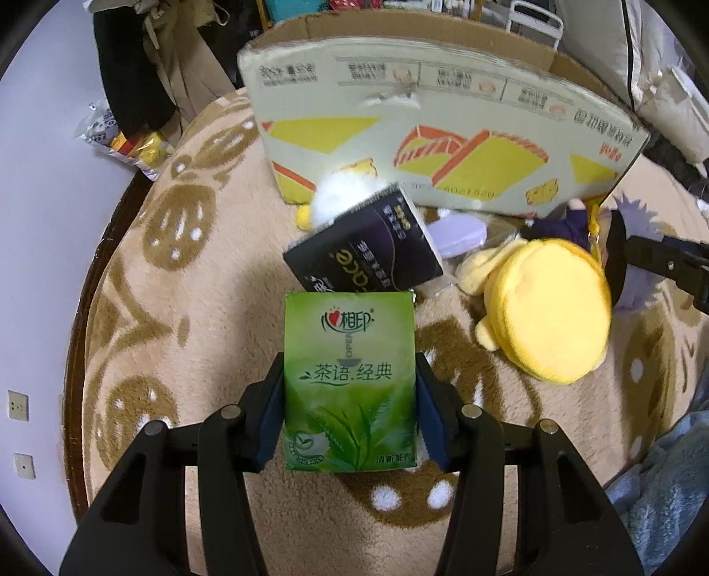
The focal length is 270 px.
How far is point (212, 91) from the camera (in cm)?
63.4
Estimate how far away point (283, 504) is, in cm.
11.5
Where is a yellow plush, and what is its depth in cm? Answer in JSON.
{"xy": [547, 298], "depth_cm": 11.1}
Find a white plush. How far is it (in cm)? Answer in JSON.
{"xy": [340, 191], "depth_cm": 13.9}
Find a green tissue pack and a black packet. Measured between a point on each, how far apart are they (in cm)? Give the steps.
Green tissue pack: at (350, 360), depth ≈ 9.8 cm
Black packet: at (375, 247), depth ≈ 11.5 cm
Difference in the image plane ≈ 4.5 cm
Depth difference = 11.5 - 9.8 = 1.7 cm
Total distance = √(difference in the image plane² + depth difference²) = √(4.5² + 1.7²) = 4.8 cm
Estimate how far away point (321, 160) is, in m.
0.142
